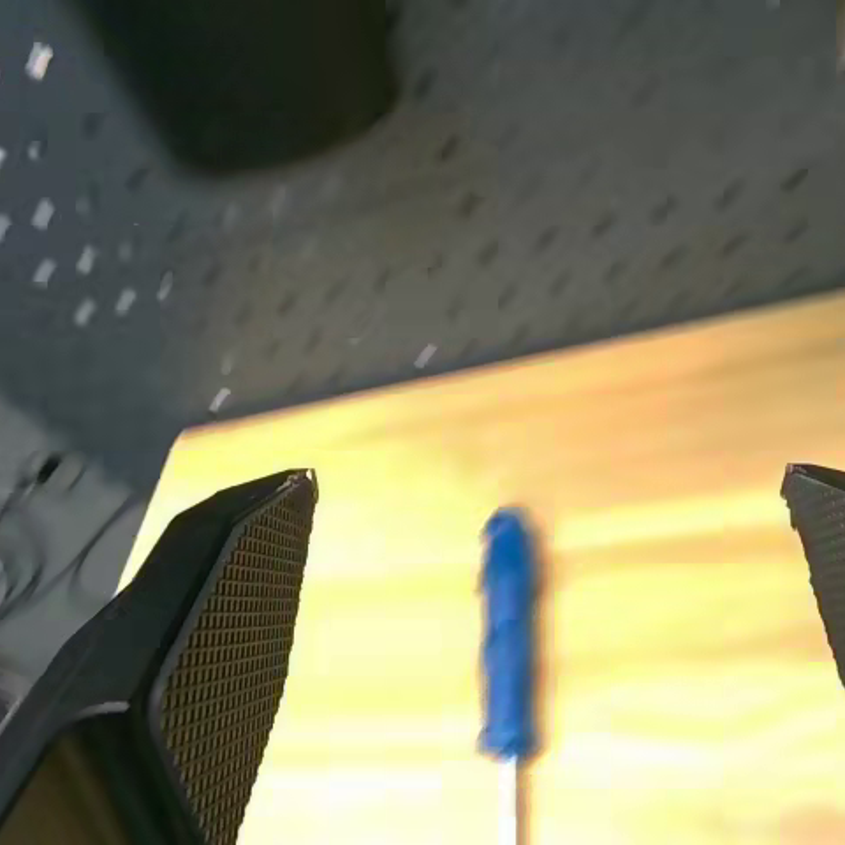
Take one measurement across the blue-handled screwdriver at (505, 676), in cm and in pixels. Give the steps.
Physical size ≈ 1.7 cm
Edge pixels: (487, 676), (535, 677)
Size in pixels = √((535 − 487)² + (677 − 676)²) = 48 px
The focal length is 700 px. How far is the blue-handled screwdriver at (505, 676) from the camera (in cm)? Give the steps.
Depth = focal length × physical size ÷ size in pixels = 700 × 1.7 ÷ 48 = 24.8 cm
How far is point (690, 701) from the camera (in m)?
0.226
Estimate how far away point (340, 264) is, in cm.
31.2
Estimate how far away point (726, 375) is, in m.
0.299
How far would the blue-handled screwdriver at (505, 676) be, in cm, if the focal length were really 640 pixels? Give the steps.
Depth = focal length × physical size ÷ size in pixels = 640 × 1.7 ÷ 48 = 22.7 cm
